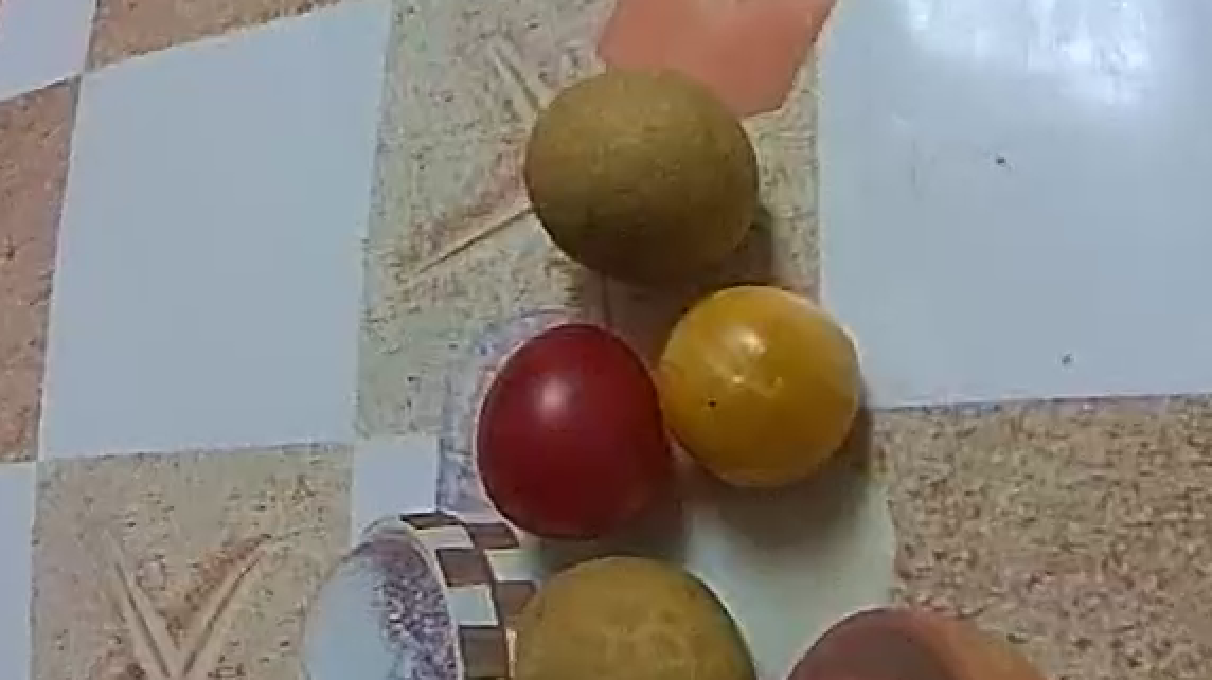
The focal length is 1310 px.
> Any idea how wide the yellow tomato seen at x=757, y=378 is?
about 0.9 in
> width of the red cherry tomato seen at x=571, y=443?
about 0.8 in
